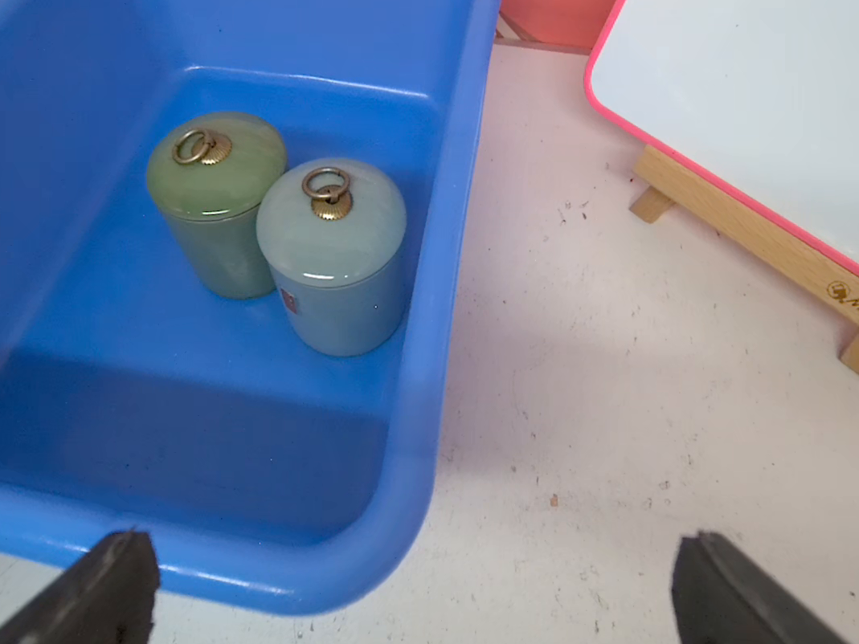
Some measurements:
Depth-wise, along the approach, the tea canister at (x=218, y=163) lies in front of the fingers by 9.0 inches.
